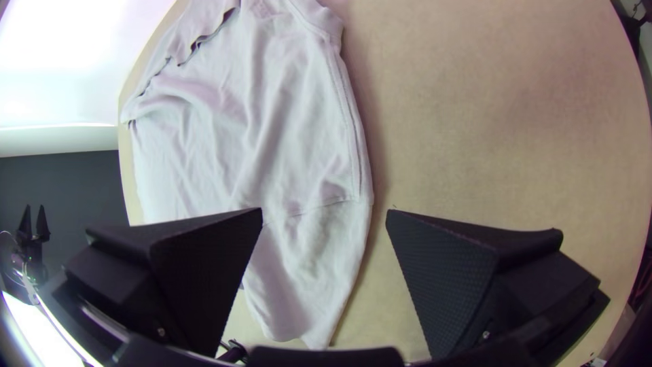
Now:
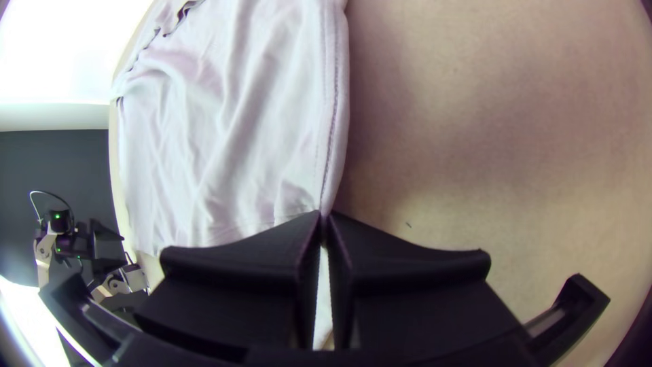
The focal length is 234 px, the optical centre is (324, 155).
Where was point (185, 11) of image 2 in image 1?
[197, 45]
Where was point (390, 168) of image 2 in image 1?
[378, 167]
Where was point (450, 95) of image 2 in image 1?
[416, 114]
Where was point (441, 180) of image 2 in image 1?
[413, 173]
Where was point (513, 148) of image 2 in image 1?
[463, 147]
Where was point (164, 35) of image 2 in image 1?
[178, 64]
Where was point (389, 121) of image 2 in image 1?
[375, 136]
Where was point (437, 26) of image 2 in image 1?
[406, 64]
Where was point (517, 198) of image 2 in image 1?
[471, 181]
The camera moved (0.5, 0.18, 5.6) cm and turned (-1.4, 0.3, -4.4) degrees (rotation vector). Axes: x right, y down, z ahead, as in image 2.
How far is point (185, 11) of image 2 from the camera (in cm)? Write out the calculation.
Same point in image 1: (197, 45)
Lens distortion: too large to triangulate
Depth by eye ≈ 22.3 cm
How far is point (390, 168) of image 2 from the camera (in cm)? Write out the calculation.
Same point in image 1: (378, 167)
Lens distortion: small
Without the rotation = (378, 167) rotated by (1.4, -0.3, 4.4) degrees = (376, 165)
Disparity in x = 376 - 390 = -14 px
Pixels from centre = 376 - 324 = 52 px
Depth = (focal length · move right - pixels from centre · move ahead) / disparity = (234 · 0.5 - 52 · 5.6) / (-14) = (117 - 291.2) / (-14) = -174.2 / (-14) = 12.4 cm
